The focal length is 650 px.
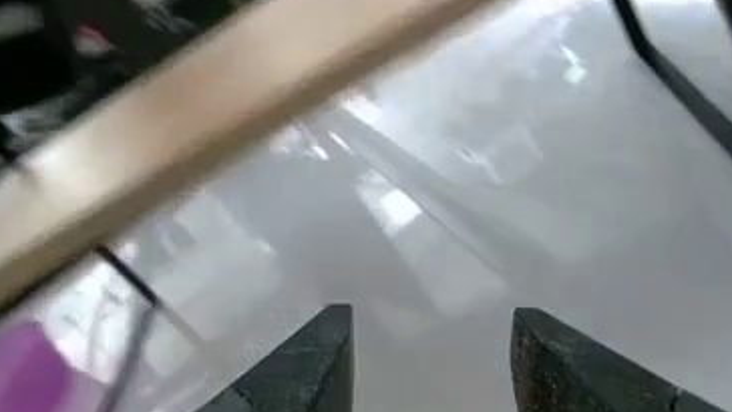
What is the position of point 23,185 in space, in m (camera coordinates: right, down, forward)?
(-0.207, -0.012, 0.393)

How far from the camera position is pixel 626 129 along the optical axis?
368mm

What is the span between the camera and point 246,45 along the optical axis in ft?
1.079

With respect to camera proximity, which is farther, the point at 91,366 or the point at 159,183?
the point at 91,366

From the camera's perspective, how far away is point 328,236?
1.549 ft

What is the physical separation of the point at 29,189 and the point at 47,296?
1.363 feet

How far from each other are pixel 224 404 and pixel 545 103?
0.408 meters

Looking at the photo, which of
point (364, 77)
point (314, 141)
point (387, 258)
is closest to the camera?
point (364, 77)

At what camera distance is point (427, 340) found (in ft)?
1.081

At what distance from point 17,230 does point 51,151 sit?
148 mm

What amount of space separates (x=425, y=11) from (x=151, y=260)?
1.634 feet

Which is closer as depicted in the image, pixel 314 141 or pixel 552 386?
pixel 552 386

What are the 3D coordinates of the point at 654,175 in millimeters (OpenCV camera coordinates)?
(146, -15, 326)

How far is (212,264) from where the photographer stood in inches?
21.67

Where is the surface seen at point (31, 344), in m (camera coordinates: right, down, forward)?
(-0.260, 0.108, 0.501)

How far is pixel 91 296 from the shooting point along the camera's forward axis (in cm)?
65.1

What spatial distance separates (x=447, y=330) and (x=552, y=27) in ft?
1.023

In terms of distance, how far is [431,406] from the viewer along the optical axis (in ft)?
0.965

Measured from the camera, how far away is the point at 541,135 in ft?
1.362

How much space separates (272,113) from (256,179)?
426 millimetres

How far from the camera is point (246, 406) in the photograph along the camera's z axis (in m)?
0.069

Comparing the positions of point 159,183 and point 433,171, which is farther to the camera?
point 433,171

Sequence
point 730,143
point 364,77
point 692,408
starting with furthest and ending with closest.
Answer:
point 730,143 > point 364,77 > point 692,408
